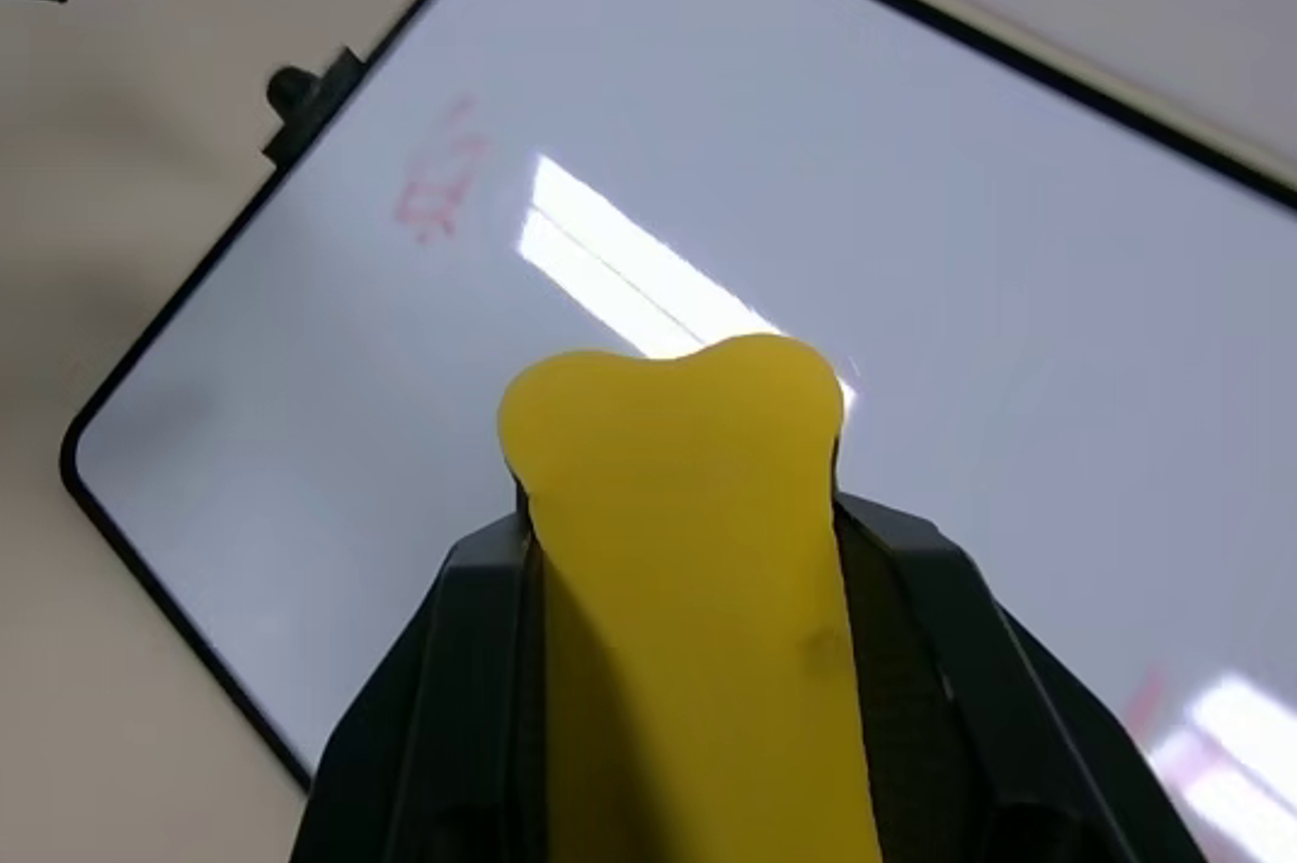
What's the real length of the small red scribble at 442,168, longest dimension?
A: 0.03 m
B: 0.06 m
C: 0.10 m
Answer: A: 0.03 m
